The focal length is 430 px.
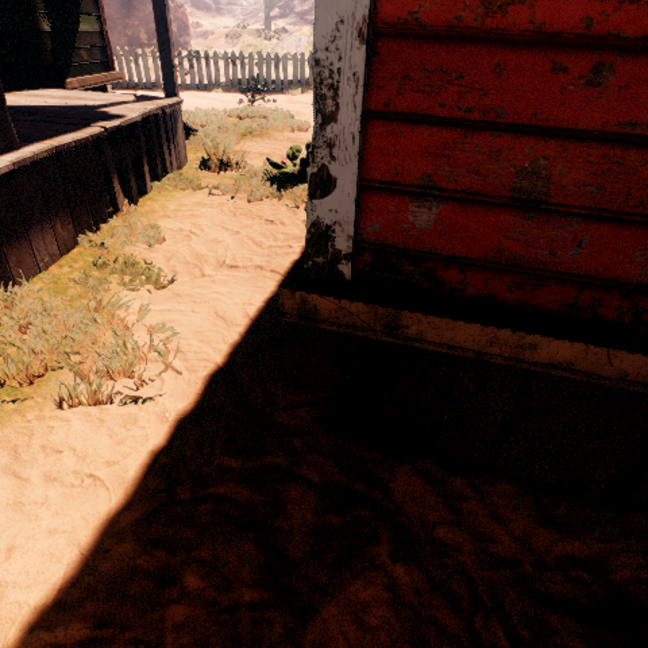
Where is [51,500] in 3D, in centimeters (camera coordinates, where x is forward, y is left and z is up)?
(191, 118, -75)

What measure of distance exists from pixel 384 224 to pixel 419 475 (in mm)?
1263

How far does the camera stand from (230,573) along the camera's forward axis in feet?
5.62

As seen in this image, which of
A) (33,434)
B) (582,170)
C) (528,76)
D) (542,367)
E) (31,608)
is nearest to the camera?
(528,76)

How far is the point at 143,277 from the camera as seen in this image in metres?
3.48

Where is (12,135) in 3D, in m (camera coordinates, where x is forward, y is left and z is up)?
(3.03, 2.25, 1.37)

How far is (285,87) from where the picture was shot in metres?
12.6

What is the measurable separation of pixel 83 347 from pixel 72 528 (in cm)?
119

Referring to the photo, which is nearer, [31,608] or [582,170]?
[582,170]

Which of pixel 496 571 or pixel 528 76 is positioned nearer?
pixel 528 76

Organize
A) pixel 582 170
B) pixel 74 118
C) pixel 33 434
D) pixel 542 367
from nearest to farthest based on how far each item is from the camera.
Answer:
1. pixel 582 170
2. pixel 542 367
3. pixel 33 434
4. pixel 74 118

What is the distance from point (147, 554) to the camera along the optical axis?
175 cm

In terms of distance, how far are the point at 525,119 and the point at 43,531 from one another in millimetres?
2270

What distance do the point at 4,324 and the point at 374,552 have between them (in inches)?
106

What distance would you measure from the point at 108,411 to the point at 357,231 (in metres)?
1.70

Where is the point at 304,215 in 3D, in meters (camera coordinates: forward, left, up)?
(4.67, 0.22, 1.21)

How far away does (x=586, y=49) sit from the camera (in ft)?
3.45

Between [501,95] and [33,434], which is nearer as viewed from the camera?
[501,95]

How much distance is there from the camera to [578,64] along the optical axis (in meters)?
1.07

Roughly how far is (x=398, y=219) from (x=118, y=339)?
203 cm

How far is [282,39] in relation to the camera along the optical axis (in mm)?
22708

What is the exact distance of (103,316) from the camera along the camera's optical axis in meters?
2.84

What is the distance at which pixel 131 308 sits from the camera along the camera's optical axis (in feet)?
10.1
